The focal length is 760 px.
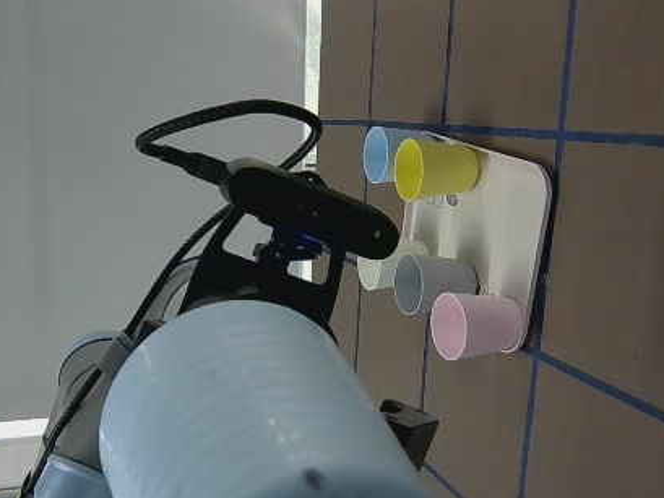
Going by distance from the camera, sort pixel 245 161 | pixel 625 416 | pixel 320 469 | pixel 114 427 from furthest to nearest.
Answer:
1. pixel 625 416
2. pixel 245 161
3. pixel 114 427
4. pixel 320 469

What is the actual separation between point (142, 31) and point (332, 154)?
46.13 inches

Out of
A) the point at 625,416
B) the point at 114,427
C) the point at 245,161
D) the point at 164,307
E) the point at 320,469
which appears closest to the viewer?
the point at 320,469

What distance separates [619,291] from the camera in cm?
74.0

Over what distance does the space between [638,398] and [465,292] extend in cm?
27.1

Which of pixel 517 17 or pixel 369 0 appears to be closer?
pixel 517 17

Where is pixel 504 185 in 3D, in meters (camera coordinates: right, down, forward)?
(0.199, -0.073, 0.901)

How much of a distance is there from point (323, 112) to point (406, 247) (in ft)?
1.534

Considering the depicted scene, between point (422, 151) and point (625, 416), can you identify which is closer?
point (625, 416)

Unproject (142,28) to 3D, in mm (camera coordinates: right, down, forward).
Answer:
(-582, -677, 2294)

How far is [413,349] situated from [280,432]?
0.964 meters

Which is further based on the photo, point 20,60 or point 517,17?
point 20,60

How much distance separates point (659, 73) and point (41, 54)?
6.399 feet

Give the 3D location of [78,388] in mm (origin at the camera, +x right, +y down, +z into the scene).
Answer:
(-168, 93, 489)

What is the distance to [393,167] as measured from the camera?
1.010 meters

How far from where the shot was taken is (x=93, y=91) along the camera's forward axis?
7.454 ft

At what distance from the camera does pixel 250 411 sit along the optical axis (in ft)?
0.628

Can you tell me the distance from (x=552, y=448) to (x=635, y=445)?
0.124 m

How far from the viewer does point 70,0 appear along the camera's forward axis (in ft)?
7.248

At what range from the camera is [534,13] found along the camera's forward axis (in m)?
0.848

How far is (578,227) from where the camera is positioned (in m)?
0.789

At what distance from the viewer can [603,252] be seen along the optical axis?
75.7 centimetres

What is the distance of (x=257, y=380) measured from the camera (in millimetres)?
205
